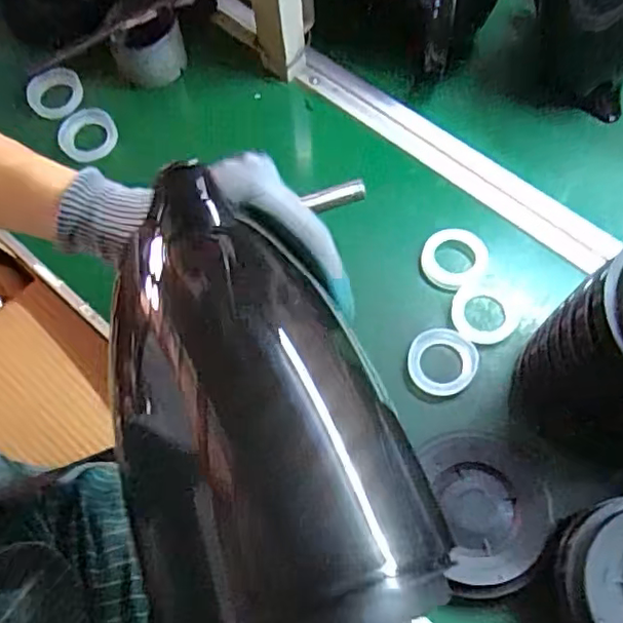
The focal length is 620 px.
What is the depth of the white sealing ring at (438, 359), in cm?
53.2
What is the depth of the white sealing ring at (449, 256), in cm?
56.7
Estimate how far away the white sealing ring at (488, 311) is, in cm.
54.8
